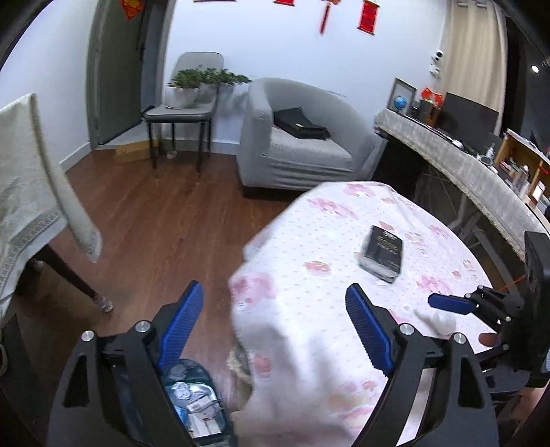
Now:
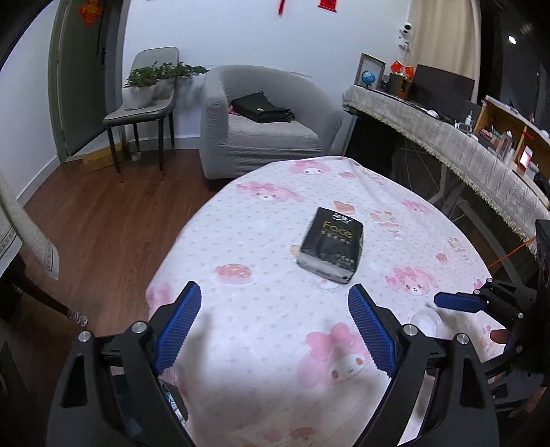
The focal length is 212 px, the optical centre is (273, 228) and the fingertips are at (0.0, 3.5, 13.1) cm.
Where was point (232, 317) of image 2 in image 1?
[321, 300]
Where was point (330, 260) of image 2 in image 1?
[384, 264]
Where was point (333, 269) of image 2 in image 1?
[386, 271]
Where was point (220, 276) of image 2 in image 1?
[308, 269]
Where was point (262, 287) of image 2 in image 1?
[338, 280]
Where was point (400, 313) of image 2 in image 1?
[426, 308]
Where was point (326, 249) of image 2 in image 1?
[382, 256]
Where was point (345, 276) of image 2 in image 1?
[392, 277]
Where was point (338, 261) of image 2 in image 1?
[389, 265]
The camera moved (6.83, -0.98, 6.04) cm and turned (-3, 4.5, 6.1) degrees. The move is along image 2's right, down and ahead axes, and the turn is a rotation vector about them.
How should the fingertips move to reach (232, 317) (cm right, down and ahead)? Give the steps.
Same point in image 1: (321, 300)
Lens distortion: too large to triangulate
Depth ≈ 14.3 cm
Right of the camera ≈ -3.0 cm
Down from the camera ≈ 6.6 cm
Offset = (right, down, depth) − fingertips = (-3.0, 6.6, 14.3) − (0.0, 3.5, 13.1) = (-3.0, 3.1, 1.2) cm
Would closing now pinch that exact spot? no
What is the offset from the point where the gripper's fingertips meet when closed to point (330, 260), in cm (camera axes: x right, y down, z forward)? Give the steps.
Same point in image 1: (384, 264)
Lens distortion: too large to triangulate
Depth ≈ 17.3 cm
Right of the camera ≈ 4.8 cm
Down from the camera ≈ 2.7 cm
Offset = (right, down, depth) − fingertips = (4.8, 2.7, 17.3) − (0.0, 3.5, 13.1) = (4.8, -0.8, 4.2) cm
Would closing now pinch that exact spot? no
